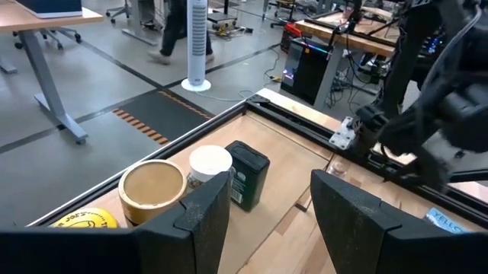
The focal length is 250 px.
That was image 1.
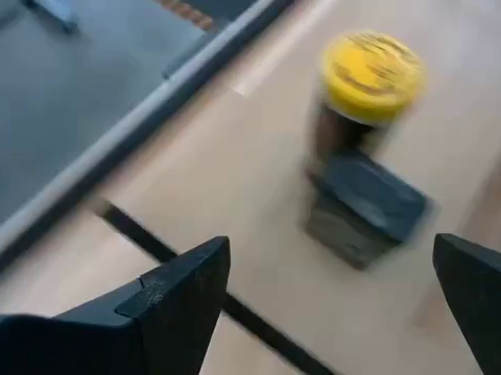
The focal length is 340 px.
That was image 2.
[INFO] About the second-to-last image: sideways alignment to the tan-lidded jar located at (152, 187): 95 millimeters left
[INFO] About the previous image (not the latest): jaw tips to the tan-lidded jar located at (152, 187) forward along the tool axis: 100 millimeters
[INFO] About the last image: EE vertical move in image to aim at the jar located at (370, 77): up
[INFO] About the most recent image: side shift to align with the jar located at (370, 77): 24 millimeters right
